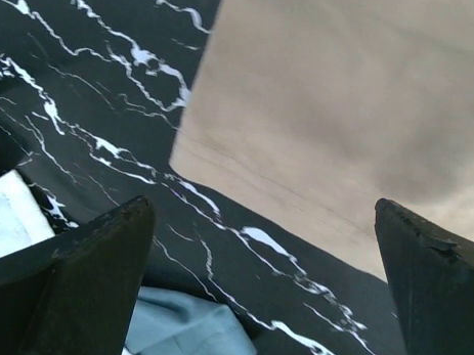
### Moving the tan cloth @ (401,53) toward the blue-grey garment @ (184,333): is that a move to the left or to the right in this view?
left

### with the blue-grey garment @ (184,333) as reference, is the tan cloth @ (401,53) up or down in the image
up

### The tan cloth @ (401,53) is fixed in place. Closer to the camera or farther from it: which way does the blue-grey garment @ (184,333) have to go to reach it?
closer

